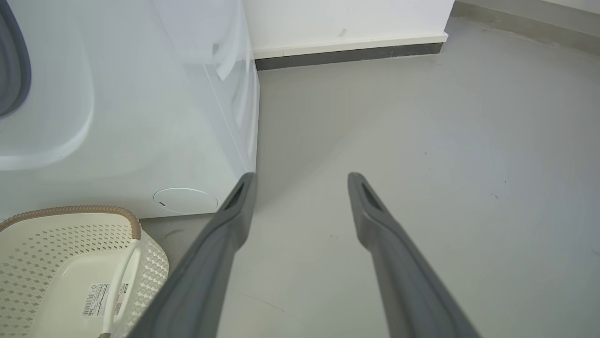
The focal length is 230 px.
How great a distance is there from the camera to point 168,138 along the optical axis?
0.306 meters

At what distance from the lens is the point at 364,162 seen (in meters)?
0.594

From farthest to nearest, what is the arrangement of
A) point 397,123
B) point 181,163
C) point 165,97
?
point 397,123, point 181,163, point 165,97

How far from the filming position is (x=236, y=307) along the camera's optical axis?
16.51 inches

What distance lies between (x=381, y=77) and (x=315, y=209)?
0.551 meters

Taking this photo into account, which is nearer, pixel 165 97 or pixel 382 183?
pixel 165 97

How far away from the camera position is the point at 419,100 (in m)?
0.715

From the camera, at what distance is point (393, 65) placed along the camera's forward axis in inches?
33.04

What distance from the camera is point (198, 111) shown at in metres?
0.276

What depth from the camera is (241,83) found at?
1.661ft

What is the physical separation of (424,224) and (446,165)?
180 mm

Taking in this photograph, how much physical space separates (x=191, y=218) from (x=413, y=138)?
60.1 cm

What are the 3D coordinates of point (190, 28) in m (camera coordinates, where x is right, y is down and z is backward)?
(-0.122, -0.155, -0.257)

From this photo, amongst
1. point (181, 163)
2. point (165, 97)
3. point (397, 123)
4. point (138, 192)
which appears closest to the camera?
point (165, 97)

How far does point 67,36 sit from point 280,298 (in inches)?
18.47

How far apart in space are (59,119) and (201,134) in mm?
186

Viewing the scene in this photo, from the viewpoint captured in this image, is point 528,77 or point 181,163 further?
point 528,77

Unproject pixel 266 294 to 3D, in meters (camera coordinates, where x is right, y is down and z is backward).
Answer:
(-0.059, 0.242, -0.430)

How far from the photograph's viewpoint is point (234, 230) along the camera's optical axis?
8.4 centimetres

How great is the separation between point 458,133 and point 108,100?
758 millimetres

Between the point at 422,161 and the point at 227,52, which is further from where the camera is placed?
the point at 422,161

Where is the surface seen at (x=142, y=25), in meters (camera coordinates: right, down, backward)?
(-0.136, -0.122, -0.195)

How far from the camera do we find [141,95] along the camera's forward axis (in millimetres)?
251
